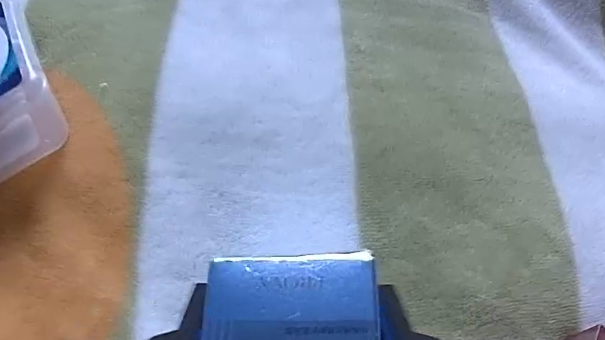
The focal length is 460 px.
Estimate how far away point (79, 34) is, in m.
0.160
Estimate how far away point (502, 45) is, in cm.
17.1
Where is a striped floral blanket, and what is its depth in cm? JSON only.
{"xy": [290, 47], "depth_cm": 16.1}
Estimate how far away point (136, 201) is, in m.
0.132
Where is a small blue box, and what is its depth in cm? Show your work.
Pixel: (290, 330)
Edge pixels: (201, 331), (380, 331)
Apparent span = 380 - 201 = 179 px
Real span ≈ 3.7 cm
Depth = focal length × real span / apparent span = 460 × 3.7 / 179 = 9.5 cm
